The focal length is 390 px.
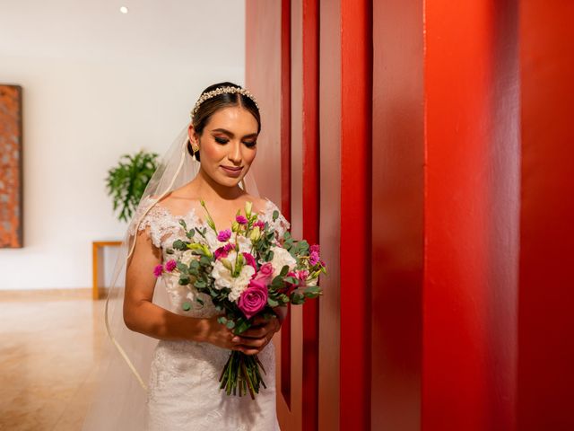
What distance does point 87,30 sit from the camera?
4.83 m

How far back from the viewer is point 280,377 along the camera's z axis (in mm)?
2164

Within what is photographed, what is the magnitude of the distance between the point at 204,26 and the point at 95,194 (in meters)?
3.04

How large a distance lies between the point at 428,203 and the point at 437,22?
0.42m

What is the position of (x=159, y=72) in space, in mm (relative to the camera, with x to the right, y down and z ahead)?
(-1993, -2230, 6109)

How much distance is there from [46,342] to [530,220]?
4656 millimetres

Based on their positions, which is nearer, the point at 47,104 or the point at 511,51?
the point at 511,51

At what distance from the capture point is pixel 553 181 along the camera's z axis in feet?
2.95

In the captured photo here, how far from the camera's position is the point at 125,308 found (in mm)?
1171

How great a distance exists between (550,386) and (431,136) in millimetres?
640

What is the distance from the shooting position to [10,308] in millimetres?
5371

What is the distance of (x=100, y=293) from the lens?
6.04 metres

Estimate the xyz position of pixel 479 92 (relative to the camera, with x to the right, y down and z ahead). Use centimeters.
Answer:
(45, -29, 92)

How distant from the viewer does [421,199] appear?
90cm

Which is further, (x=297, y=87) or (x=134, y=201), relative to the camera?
(x=134, y=201)

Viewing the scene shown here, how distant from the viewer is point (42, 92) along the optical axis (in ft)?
19.1

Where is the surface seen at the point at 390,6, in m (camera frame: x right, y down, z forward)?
(0.28, -0.56, 1.04)

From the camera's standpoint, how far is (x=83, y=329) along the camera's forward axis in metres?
4.61

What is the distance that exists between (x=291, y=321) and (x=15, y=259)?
5663mm

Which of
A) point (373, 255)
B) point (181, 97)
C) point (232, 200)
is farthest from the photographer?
point (181, 97)

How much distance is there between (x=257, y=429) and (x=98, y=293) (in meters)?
5.50

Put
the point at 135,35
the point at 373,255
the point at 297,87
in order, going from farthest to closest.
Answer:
the point at 135,35
the point at 297,87
the point at 373,255

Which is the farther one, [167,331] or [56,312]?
[56,312]
